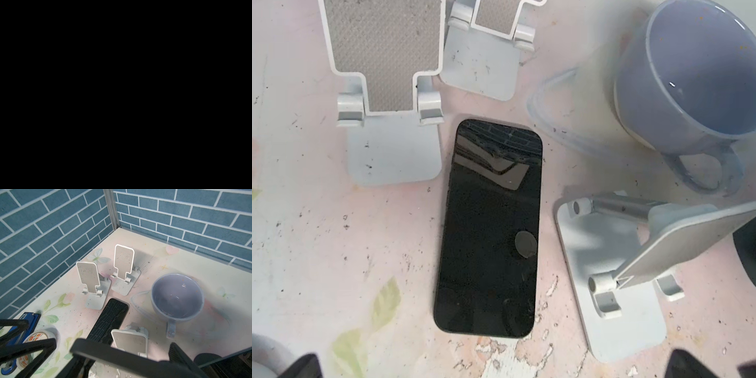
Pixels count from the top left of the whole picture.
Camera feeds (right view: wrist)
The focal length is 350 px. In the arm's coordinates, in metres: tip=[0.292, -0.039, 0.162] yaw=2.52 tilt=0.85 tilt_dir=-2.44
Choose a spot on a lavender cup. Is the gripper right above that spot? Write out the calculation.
Lavender cup: pixel (691, 79)
Spot straight below the gripper: (426, 329)
Gap right in the image: about 0.233 m
Gap up in the image: about 0.197 m
Image right, in the arm's axes = (cos(yaw), sin(yaw)) = (cos(2.52), sin(2.52)) = (-0.813, 0.582)
Image up, in the arm's axes = (-sin(yaw), cos(yaw)) = (-0.582, -0.813)
Move = gap right * image right + gap up * image up = 0.233 * (-0.813, 0.582) + 0.197 * (-0.582, -0.813) = (-0.304, -0.025) m
Target = tip + move = (0.292, -0.039) + (-0.304, -0.025) = (-0.012, -0.064) m
Distance to move = sqrt((-0.304)^2 + (-0.025)^2) = 0.305 m
Lined up (within 0.02 m)? 0.305 >= 0.02, so no
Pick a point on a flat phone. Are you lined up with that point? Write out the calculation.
Flat phone: pixel (487, 229)
Spot straight below the gripper: (426, 329)
Gap right in the image: about 0.041 m
Gap up in the image: about 0.063 m
Image right, in the arm's axes = (cos(yaw), sin(yaw)) = (cos(2.52), sin(2.52)) = (-0.813, 0.582)
Image up, in the arm's axes = (-sin(yaw), cos(yaw)) = (-0.582, -0.813)
Move = gap right * image right + gap up * image up = 0.041 * (-0.813, 0.582) + 0.063 * (-0.582, -0.813) = (-0.070, -0.027) m
Target = tip + move = (0.292, -0.039) + (-0.070, -0.027) = (0.222, -0.066) m
Distance to move = sqrt((-0.070)^2 + (-0.027)^2) = 0.075 m
Lined up (within 0.02 m)? 0.075 >= 0.02, so no
